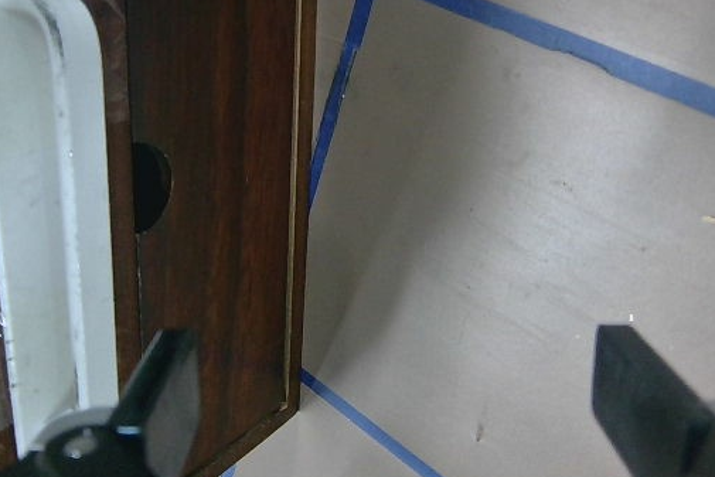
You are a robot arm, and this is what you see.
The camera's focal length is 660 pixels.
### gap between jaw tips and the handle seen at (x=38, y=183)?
It's 0.133 m.

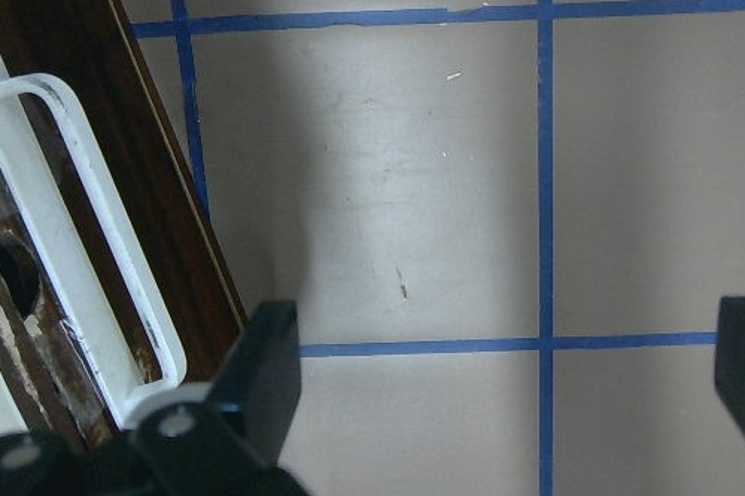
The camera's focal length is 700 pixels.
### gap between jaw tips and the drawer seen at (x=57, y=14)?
It's 0.330 m.

